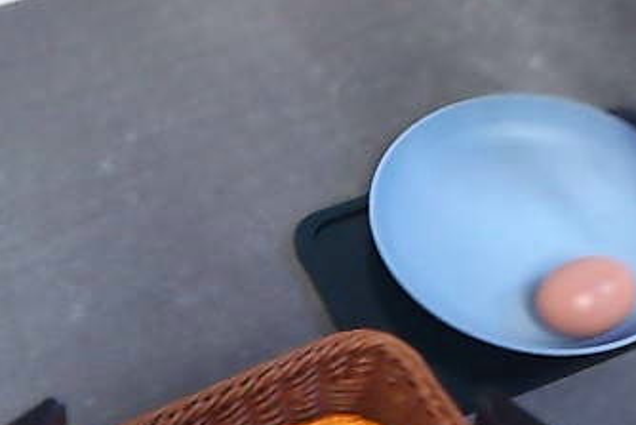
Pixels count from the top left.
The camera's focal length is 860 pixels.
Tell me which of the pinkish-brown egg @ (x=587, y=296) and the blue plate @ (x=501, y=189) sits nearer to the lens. the pinkish-brown egg
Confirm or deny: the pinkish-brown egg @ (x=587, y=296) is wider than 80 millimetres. no
